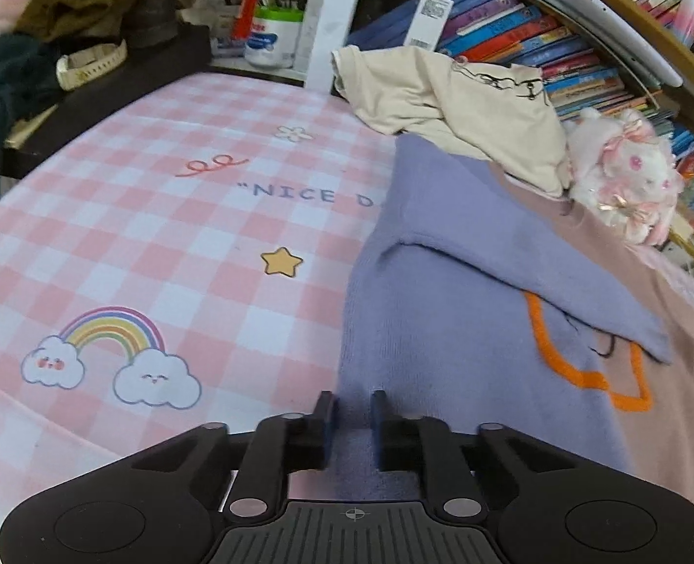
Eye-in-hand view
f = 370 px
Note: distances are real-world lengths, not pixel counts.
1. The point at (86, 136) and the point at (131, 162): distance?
It's about 9.7 cm.
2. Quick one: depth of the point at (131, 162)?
Somewhere near 26.2 cm.
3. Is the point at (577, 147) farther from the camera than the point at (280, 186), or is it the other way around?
The point at (577, 147), I'd say.
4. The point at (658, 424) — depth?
Somewhere near 19.4 cm.
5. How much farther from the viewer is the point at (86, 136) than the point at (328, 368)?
About 10.2 cm further away.
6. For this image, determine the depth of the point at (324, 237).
I'd estimate 24.8 cm.
